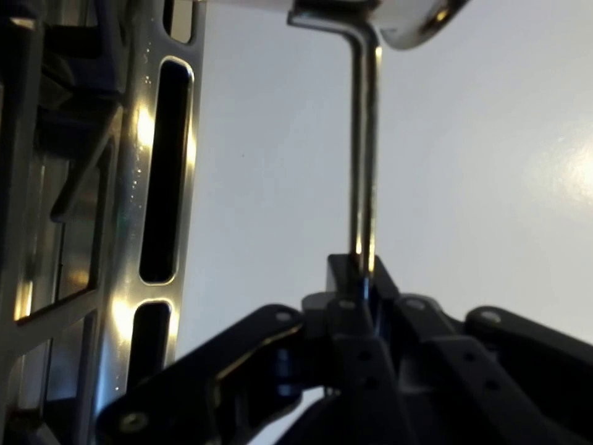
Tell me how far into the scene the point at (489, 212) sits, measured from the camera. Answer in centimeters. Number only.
35.9
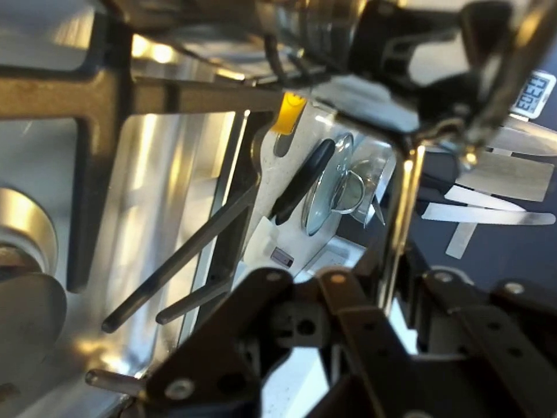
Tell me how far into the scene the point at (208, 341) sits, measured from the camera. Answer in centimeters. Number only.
9.9
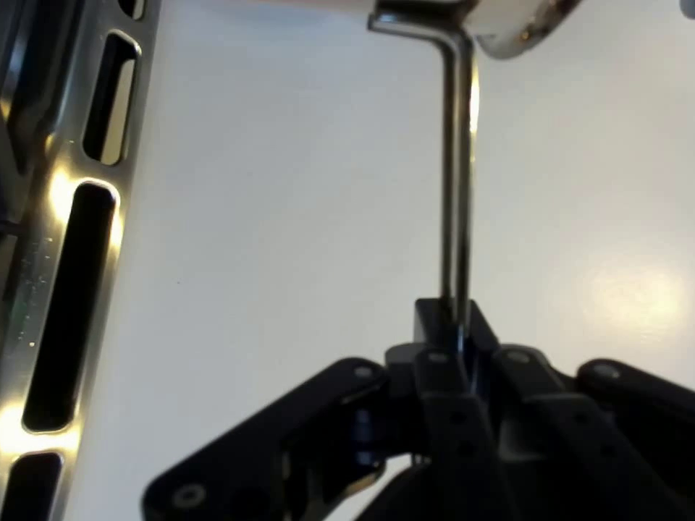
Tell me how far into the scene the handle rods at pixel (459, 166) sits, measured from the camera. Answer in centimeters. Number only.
14.3
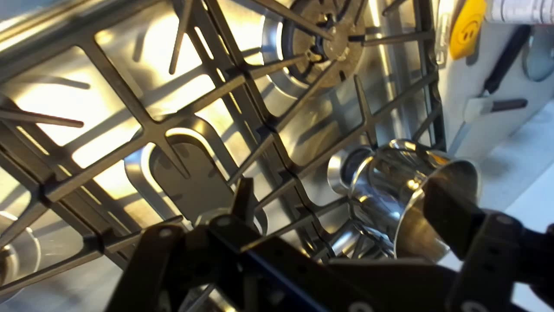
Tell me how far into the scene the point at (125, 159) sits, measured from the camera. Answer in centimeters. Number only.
33.7
